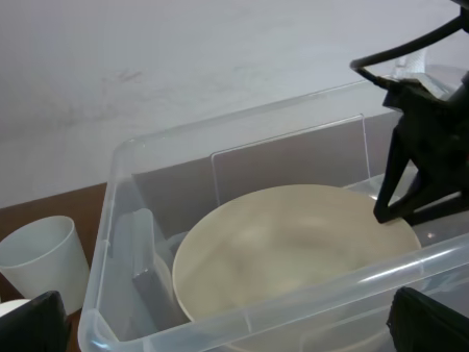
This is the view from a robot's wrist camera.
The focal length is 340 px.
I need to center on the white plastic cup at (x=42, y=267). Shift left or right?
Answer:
left
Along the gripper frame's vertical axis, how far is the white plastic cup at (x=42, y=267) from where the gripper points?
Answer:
12.1 cm down
